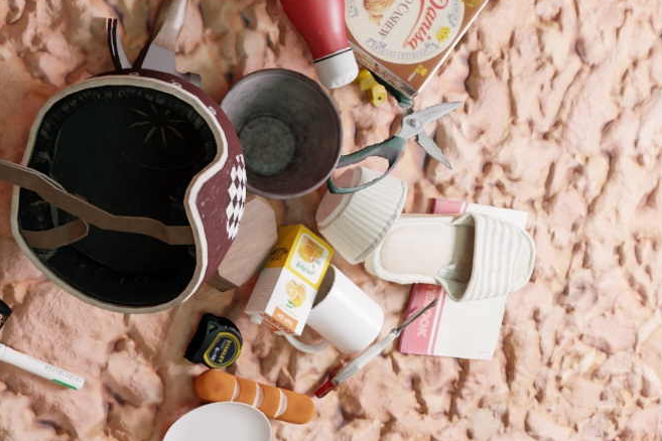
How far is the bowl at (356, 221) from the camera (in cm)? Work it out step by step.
Edge pixels: (392, 175), (336, 251)
True span across the line of sight ≈ 11.1 cm
Span in the image = √((392 - 336)² + (251 - 175)²) = 94 px
Focal length ≈ 920 px
Depth = focal length × true span / span in the image = 920 × 11.1 / 94 = 108.6 cm
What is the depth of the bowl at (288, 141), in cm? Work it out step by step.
Edge pixels: (281, 68), (281, 200)
True span across the line of sight ≈ 14.6 cm
Span in the image = 200 - 68 = 132 px
Depth = focal length × true span / span in the image = 920 × 14.6 / 132 = 101.8 cm
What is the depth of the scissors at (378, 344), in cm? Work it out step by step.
Edge pixels: (314, 396), (437, 302)
True span across the line of sight ≈ 19.1 cm
Span in the image = √((437 - 314)² + (396 - 302)²) = 155 px
Depth = focal length × true span / span in the image = 920 × 19.1 / 155 = 113.4 cm
